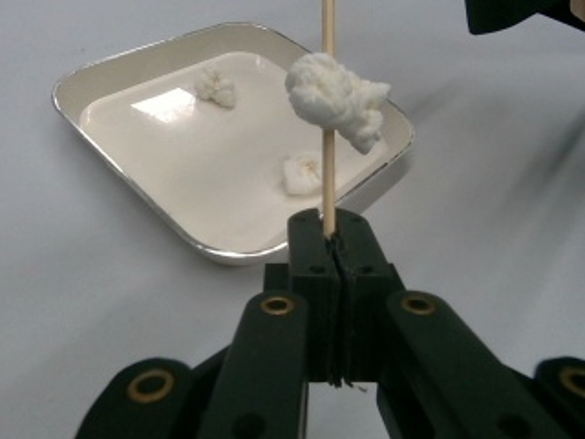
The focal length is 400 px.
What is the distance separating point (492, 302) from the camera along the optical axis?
18.1cm

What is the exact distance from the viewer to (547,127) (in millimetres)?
287

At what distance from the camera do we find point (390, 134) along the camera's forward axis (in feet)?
0.771

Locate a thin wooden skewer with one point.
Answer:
(329, 172)

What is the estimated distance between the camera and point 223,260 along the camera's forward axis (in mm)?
157

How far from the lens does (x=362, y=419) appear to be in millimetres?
139

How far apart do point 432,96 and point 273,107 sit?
0.123 meters

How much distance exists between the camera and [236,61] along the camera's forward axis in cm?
26.6

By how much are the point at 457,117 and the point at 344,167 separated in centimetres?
11.0

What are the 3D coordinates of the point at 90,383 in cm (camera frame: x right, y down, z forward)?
(-6.7, 5.5, 13.0)

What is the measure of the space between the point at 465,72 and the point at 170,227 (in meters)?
0.273

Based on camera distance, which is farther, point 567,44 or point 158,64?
point 567,44

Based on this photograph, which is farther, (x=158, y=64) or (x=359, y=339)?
(x=158, y=64)

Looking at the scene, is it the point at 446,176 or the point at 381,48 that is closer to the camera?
the point at 446,176

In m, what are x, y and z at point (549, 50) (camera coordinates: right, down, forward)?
(0.241, -0.159, 0.374)

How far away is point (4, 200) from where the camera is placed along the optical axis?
6.64 inches

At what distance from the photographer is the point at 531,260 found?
0.201 meters

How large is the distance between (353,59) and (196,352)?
0.805 feet
